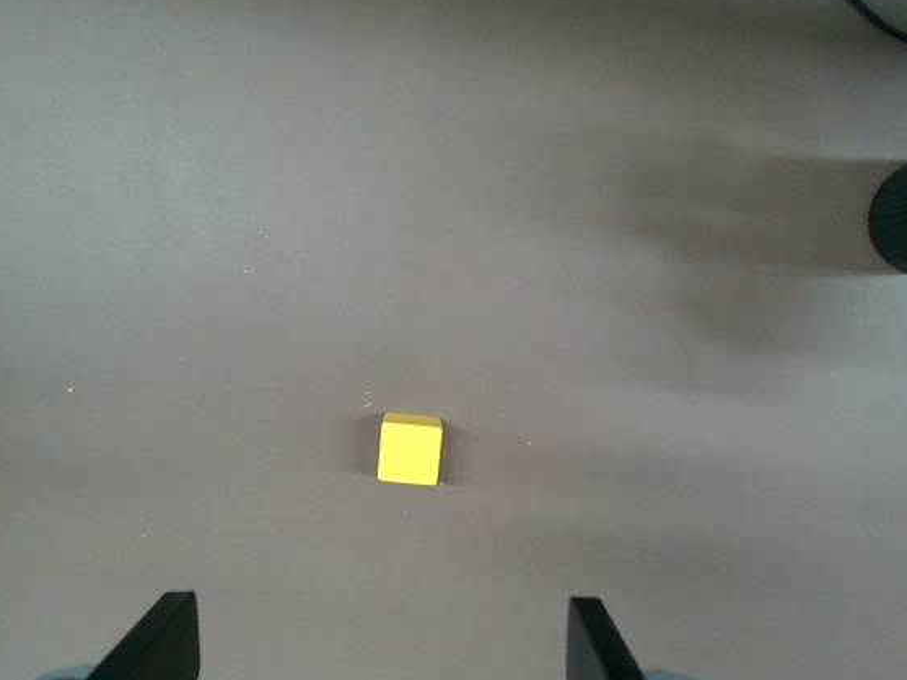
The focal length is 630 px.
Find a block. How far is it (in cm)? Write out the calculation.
Position in the image: (407, 449)
Edges: (379, 446), (444, 452)
Size in the image = √((444 - 379)² + (452 - 446)²) = 65 px
True size ≈ 5.3 cm
Depth = focal length × true size / size in the image = 630 × 5.3 / 65 = 51.4 cm
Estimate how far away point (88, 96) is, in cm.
52.4
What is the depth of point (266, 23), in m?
0.52
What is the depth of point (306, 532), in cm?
57.7
